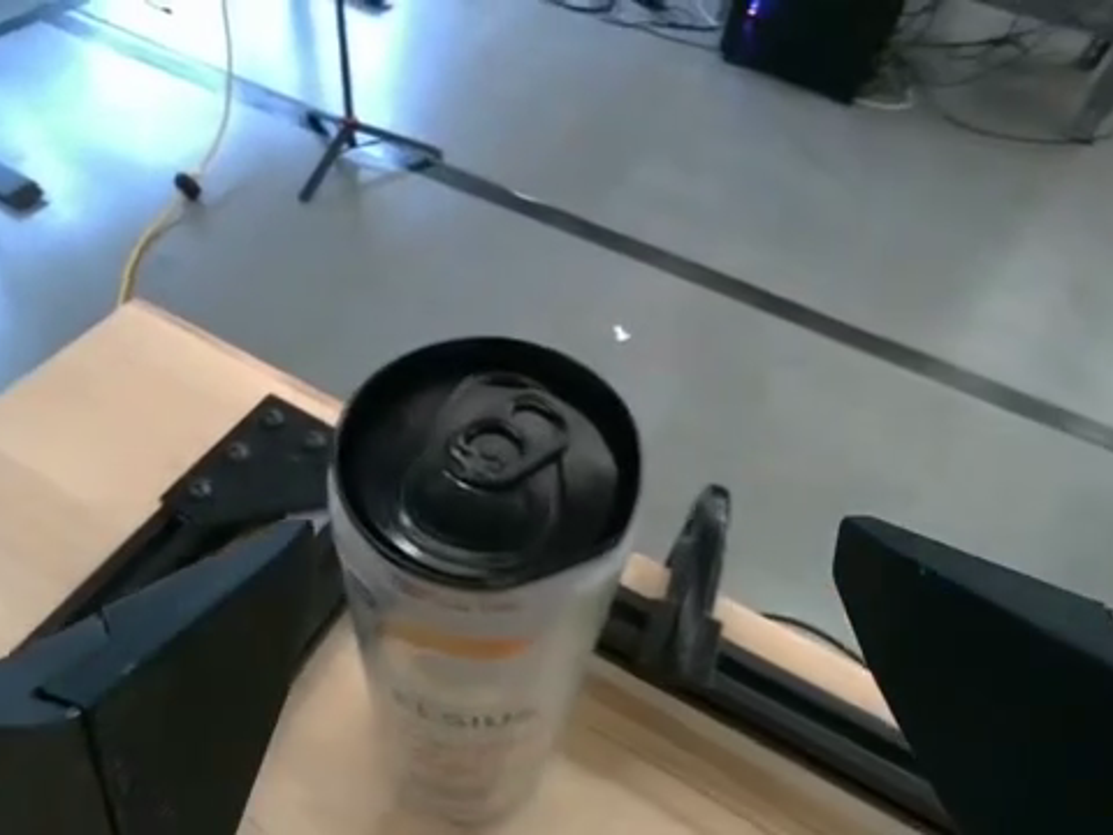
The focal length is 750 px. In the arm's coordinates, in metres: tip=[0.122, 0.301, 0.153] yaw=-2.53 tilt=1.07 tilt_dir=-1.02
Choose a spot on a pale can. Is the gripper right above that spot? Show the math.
Pale can: at (476, 590)
Spot straight below the gripper: (563, 617)
Error right in the image ≈ -0.015 m
Error up in the image ≈ 0.000 m
Image right, in the arm's axes = (cos(yaw), sin(yaw)) = (cos(-2.53), sin(-2.53)) = (-0.819, -0.574)
Image up, in the arm's axes = (-sin(yaw), cos(yaw)) = (0.574, -0.819)
Move = error right × image right + error up × image up = -0.015 × (-0.819, -0.574) + 0.000 × (0.574, -0.819) = (0.012, 0.009) m
New position = tip + move = (0.122, 0.301) + (0.012, 0.009) = (0.134, 0.310) m
Length of the move = √(0.012² + 0.009²) = 0.015 m
Lined up (within 0.02 m)? 0.015 < 0.02, so yes
